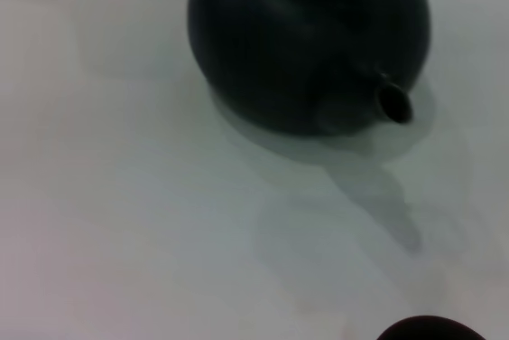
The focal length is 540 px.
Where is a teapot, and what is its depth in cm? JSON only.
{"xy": [310, 21], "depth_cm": 24.5}
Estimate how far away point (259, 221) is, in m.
0.262
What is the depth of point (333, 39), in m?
0.244
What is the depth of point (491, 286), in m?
0.258
